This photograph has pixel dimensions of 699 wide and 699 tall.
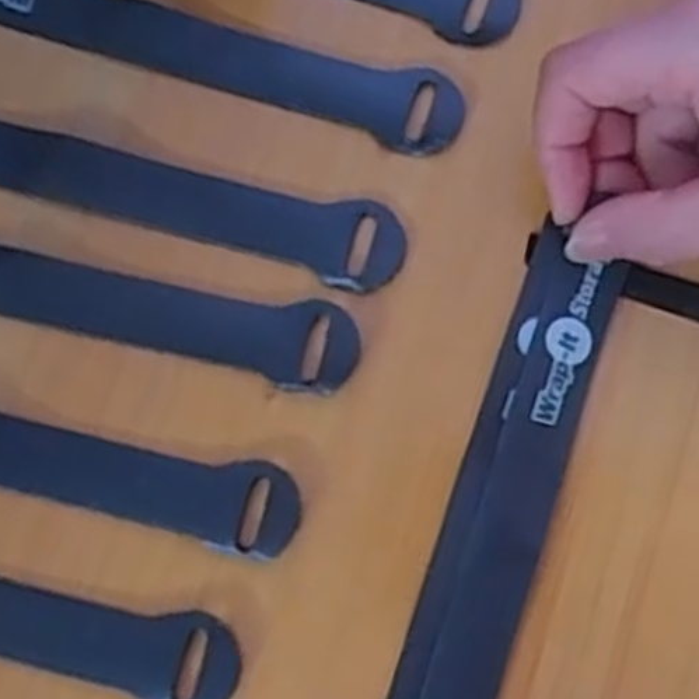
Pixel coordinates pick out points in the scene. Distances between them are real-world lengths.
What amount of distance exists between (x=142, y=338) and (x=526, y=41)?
0.468ft

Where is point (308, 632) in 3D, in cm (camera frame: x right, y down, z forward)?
(-1.1, 7.5, 29.1)

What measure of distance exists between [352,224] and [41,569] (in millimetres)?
128

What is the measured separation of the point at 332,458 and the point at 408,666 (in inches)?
2.27

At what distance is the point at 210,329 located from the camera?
311 mm

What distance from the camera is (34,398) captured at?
0.312m

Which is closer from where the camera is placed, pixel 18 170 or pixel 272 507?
pixel 272 507

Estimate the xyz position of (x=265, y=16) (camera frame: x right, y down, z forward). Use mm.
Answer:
(-26, -102, 333)

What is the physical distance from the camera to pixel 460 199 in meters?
0.314

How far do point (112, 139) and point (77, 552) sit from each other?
122mm

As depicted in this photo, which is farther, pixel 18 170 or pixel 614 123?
pixel 18 170

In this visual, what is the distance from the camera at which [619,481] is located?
0.294m

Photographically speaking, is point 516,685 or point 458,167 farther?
point 458,167

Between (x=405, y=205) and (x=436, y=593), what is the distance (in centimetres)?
10.9

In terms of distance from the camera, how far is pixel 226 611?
0.292 m

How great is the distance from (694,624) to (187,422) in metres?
0.147

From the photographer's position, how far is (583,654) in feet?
0.934

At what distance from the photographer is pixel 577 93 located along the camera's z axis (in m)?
0.277

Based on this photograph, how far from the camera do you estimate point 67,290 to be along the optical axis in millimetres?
318

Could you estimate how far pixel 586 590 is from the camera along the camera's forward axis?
0.289 meters

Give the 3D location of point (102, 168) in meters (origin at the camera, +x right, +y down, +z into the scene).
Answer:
(-0.072, -0.053, 0.323)
